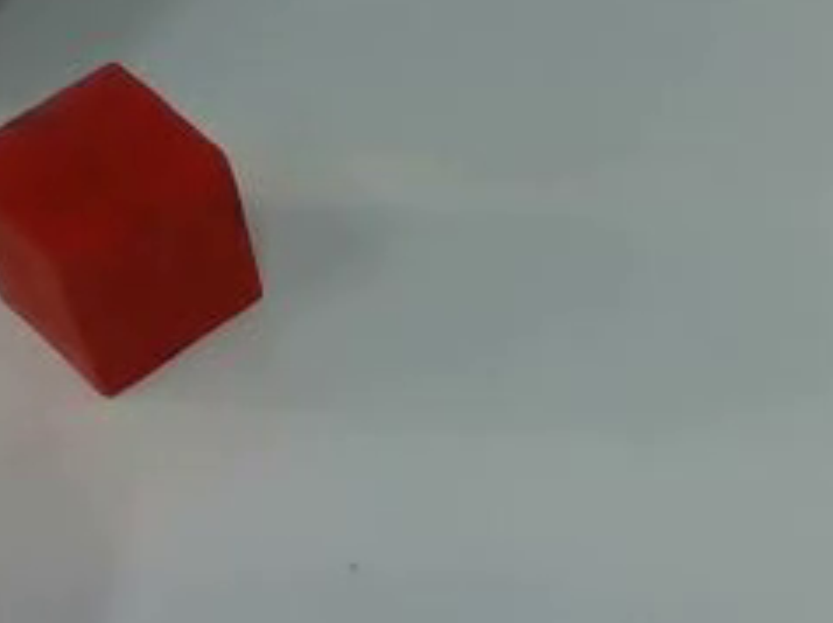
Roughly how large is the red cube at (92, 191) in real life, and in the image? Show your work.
Actual size ≈ 6.6 cm
Edges: (43, 106), (184, 348)
Size in the image = sqrt((184 - 43)^2 + (348 - 106)^2) = 280 px
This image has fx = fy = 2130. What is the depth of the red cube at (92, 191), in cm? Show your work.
Depth = focal length * actual size / size in the image = 2130 * 6.6 / 280 = 50.2 cm
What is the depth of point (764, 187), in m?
0.539
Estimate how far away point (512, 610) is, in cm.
46.1
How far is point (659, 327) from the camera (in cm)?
51.1
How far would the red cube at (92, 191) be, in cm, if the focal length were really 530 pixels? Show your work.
Depth = focal length * actual size / size in the image = 530 * 6.6 / 280 = 12.5 cm
